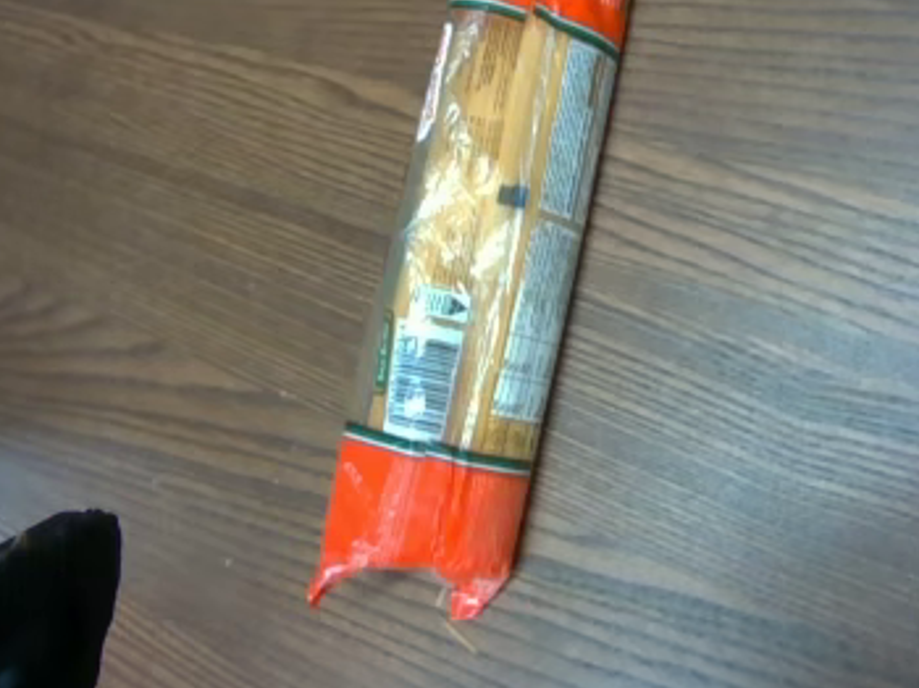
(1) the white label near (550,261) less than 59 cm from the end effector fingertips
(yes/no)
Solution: Yes.
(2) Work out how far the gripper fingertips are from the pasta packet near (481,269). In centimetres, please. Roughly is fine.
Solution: The gap is 25 cm.
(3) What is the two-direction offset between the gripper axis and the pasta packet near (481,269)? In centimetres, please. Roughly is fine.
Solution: The gripper should go 2 cm to the left and 8 cm down.
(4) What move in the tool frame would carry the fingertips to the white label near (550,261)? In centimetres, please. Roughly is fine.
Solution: The TCP reaches the white label near (550,261) after a tool-frame translation of 1 cm to the right, 8 cm down and 25 cm forward.
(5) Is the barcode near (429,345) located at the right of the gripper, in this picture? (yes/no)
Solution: No.
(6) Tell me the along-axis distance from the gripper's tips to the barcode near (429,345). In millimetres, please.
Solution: Estimated 213 mm.
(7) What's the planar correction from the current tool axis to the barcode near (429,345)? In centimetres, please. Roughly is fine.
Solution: To line the gripper up with the barcode near (429,345) in its own frame, it should move 4 cm to the left and 10 cm down.
